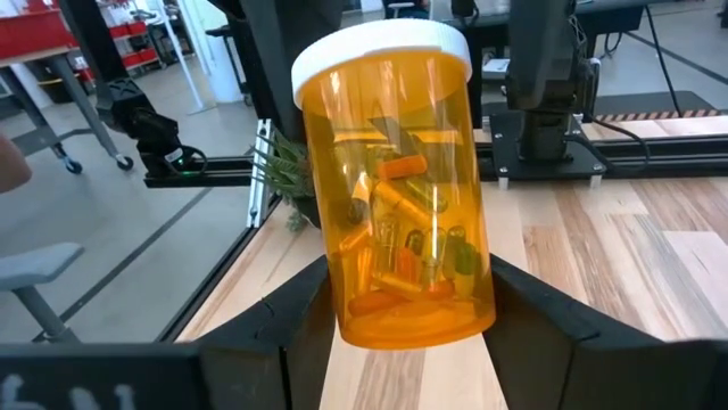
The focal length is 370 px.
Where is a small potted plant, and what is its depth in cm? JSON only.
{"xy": [287, 166], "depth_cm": 40.8}
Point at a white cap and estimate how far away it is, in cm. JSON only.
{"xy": [398, 34], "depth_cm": 8.2}
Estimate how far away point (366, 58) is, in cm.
8.3
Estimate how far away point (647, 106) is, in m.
2.509
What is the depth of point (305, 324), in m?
0.072
